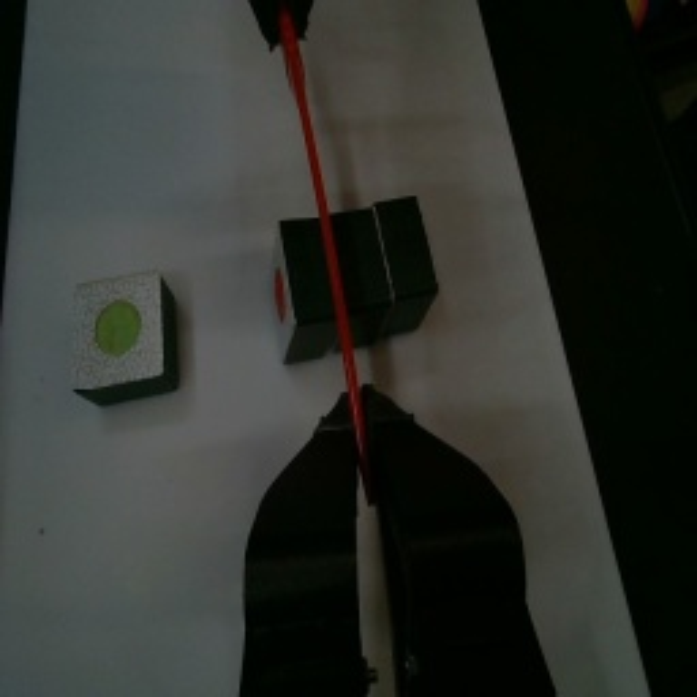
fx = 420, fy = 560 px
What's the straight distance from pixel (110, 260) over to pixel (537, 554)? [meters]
0.224 metres
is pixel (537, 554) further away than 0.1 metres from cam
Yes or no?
yes
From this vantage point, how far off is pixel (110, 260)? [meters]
0.198 metres
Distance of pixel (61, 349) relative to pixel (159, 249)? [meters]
0.055 metres
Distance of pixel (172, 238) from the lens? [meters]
0.203 metres
